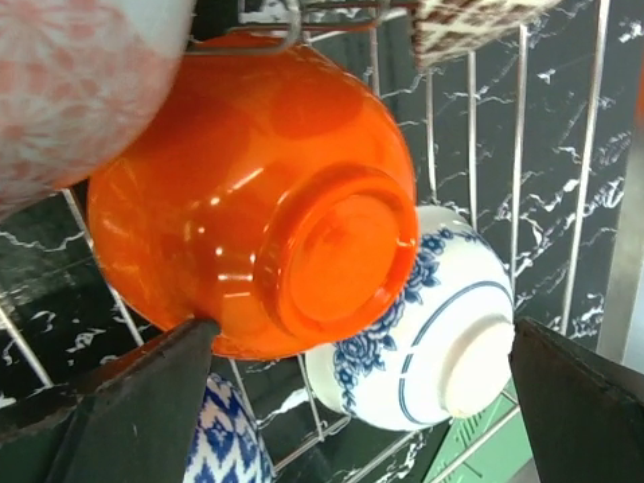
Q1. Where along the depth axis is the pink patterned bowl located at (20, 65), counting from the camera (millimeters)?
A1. Approx. 66 mm

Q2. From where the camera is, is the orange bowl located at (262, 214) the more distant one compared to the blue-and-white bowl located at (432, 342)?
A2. No

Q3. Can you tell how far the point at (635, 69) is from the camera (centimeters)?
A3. Approx. 38.3 cm

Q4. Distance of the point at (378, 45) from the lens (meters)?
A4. Approx. 0.239 m

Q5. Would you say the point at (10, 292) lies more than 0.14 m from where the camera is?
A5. Yes

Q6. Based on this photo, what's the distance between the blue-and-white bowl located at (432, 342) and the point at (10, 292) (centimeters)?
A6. Approx. 15.5 cm

